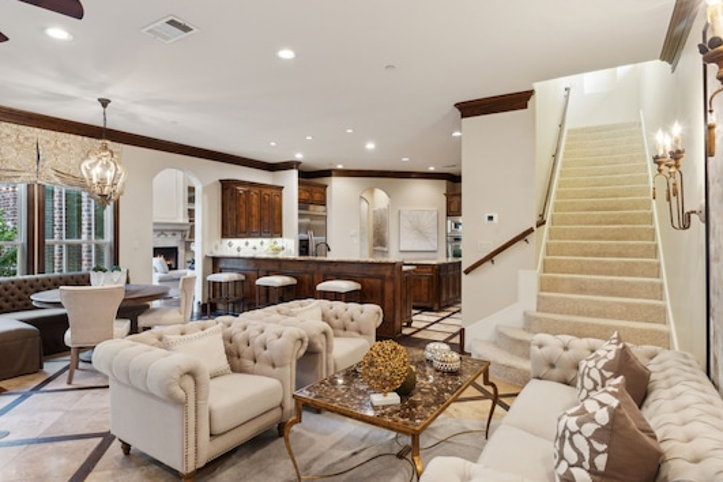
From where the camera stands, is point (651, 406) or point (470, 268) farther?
point (470, 268)

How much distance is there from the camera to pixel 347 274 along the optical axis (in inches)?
235

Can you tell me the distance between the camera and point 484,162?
462 cm

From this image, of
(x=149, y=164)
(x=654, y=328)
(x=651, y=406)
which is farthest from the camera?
(x=149, y=164)

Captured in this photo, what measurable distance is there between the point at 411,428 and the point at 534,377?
133 cm

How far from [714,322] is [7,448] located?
164 inches

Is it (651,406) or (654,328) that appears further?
(654,328)

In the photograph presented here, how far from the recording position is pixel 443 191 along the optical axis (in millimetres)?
9870

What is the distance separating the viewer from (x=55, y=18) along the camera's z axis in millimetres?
2673

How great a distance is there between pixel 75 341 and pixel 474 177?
4.32 metres

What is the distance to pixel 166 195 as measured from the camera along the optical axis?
27.3 feet

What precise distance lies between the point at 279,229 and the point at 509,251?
493cm

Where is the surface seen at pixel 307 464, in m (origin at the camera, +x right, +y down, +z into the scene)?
(-0.33, 1.34, 2.51)

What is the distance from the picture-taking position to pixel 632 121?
658 centimetres

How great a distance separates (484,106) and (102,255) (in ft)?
17.9

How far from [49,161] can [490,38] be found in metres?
5.27

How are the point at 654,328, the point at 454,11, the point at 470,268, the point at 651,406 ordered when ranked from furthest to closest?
the point at 470,268 → the point at 654,328 → the point at 454,11 → the point at 651,406

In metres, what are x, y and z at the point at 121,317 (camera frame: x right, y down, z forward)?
(-2.93, 0.94, 4.97)

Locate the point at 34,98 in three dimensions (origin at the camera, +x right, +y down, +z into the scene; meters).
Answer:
(-3.53, -1.54, 4.29)

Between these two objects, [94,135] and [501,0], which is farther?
[94,135]

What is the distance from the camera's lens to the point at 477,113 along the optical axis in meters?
4.61

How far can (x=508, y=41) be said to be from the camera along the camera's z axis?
10.2 feet

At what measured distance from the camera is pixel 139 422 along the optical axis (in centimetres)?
240
